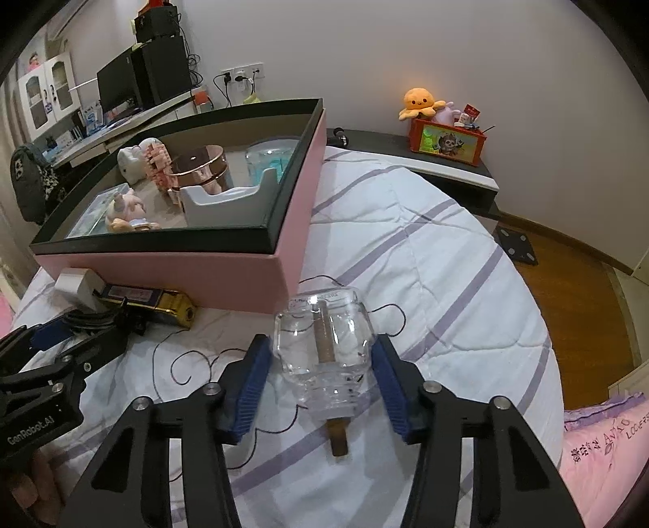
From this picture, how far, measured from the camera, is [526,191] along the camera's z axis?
102.6 cm

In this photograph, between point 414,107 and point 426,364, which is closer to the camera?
point 426,364

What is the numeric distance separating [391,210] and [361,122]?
1.145 m

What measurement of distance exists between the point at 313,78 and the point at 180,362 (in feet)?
4.196

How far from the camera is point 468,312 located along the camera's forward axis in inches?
4.86

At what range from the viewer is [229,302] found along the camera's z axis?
0.417ft

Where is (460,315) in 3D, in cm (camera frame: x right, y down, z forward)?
(7.8, 2.0, 12.3)

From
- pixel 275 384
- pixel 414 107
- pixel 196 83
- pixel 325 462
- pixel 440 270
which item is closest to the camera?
pixel 325 462

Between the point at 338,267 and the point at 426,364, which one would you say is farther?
the point at 338,267

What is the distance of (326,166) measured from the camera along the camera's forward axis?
228 millimetres

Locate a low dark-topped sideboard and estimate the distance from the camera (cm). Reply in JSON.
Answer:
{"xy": [426, 161], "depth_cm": 87.2}

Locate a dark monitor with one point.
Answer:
(118, 87)

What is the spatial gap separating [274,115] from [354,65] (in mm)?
997

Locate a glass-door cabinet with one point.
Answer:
(43, 96)

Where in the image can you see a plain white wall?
(446, 53)

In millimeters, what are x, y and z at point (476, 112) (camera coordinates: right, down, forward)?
(732, -774, 804)

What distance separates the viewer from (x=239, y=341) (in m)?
0.123

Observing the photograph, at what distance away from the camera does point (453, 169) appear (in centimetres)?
84.0

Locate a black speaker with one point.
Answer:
(162, 69)

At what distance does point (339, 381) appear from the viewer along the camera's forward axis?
9.8 centimetres

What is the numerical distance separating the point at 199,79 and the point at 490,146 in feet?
5.251

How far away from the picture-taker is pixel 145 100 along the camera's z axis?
751 millimetres

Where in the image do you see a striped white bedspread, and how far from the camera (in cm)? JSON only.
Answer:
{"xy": [426, 264], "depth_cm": 14.5}
